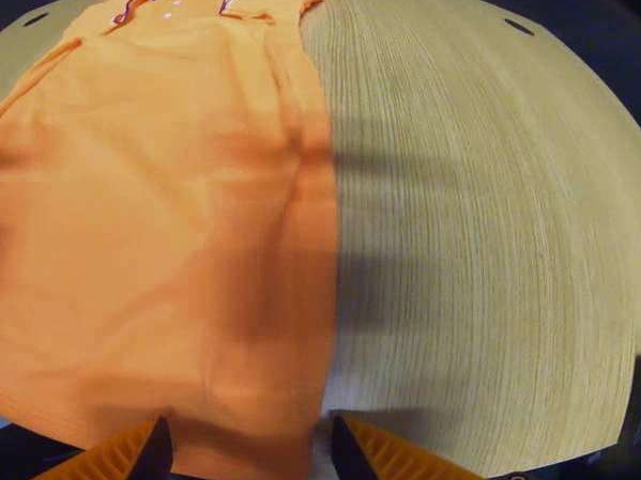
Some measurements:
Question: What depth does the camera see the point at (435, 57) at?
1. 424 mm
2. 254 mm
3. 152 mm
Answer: 2

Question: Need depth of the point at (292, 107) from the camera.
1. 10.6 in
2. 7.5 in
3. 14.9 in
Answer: 2

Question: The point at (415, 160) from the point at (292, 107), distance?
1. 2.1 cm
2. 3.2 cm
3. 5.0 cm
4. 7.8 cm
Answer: 4

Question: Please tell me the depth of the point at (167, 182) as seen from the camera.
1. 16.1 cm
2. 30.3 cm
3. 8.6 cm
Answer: 1

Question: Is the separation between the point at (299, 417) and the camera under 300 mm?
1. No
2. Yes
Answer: 2

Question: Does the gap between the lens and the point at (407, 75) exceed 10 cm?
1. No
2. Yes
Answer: 2

